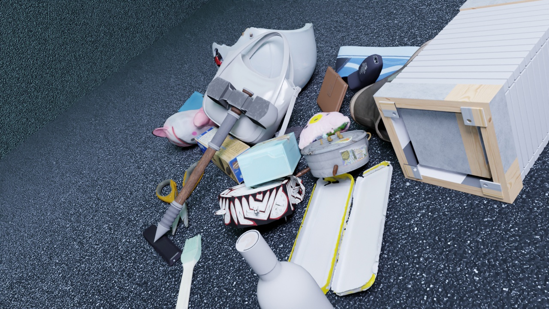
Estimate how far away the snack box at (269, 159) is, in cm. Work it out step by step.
Opposite edges: (239, 169), (299, 150)
Real size parallel to the image plane ≈ 10.5 cm
Size in the image = √((299 - 239)² + (169 - 150)²) = 63 px
Focal length ≈ 390 px
Distance from the camera = focal length · real size / size in the image = 390 · 10.5 / 63 = 65.0 cm
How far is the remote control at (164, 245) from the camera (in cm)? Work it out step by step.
Opposite edges: (146, 228), (177, 260)
Real size parallel to the image plane ≈ 8.0 cm
Size in the image = √((177 - 146)² + (260 - 228)²) = 45 px
Distance from the camera = focal length · real size / size in the image = 390 · 8.0 / 45 = 69.3 cm
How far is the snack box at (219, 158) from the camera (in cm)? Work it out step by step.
Opposite edges: (195, 138), (243, 178)
Real size parallel to the image plane ≈ 13.0 cm
Size in the image = √((243 - 195)² + (178 - 138)²) = 62 px
Distance from the camera = focal length · real size / size in the image = 390 · 13.0 / 62 = 81.8 cm
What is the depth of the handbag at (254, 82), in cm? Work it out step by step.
Opposite edges: (278, 31), (219, 128)
Real size parallel to the image plane ≈ 22.8 cm
Size in the image = √((278 - 219)² + (128 - 31)²) = 114 px
Distance from the camera = focal length · real size / size in the image = 390 · 22.8 / 114 = 78.0 cm
